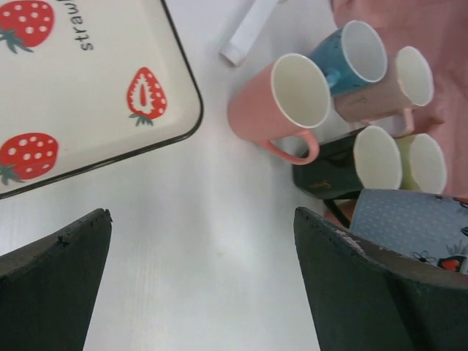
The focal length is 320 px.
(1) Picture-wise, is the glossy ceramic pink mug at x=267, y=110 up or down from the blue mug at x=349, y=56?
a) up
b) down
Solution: b
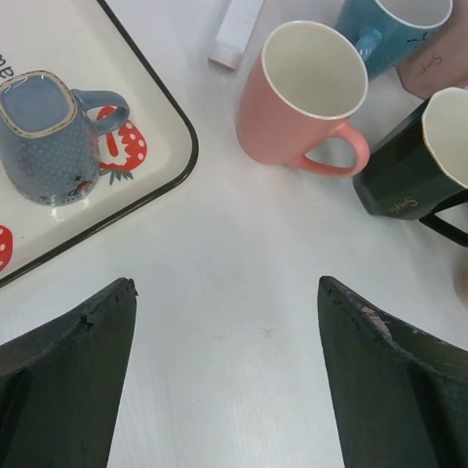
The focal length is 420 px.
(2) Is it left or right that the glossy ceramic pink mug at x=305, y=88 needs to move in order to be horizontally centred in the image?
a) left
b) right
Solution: a
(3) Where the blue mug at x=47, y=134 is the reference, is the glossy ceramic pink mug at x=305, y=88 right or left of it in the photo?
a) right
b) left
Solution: a
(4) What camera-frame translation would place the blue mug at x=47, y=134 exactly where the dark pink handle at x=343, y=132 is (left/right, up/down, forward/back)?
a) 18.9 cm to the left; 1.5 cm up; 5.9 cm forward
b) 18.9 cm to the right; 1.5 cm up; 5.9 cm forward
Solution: b
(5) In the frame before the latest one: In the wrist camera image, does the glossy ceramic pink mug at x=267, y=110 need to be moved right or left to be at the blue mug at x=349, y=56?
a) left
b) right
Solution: b
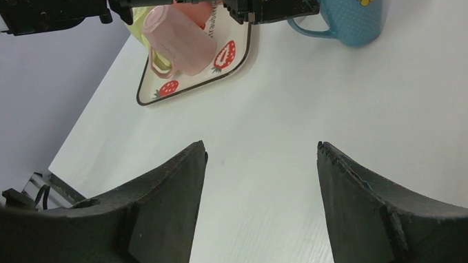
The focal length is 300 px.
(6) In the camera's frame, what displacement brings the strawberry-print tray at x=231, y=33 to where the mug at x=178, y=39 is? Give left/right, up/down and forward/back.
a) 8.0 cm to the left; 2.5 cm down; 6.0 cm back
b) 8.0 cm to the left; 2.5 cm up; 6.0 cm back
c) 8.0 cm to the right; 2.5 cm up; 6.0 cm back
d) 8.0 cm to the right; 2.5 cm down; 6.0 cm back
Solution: a
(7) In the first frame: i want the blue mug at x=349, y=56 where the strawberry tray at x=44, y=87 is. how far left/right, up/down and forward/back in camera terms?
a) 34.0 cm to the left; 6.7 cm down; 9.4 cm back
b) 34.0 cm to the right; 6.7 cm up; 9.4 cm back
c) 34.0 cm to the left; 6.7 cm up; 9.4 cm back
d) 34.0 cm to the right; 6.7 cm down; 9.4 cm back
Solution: a
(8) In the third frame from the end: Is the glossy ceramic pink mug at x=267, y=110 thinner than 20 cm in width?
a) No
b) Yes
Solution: b
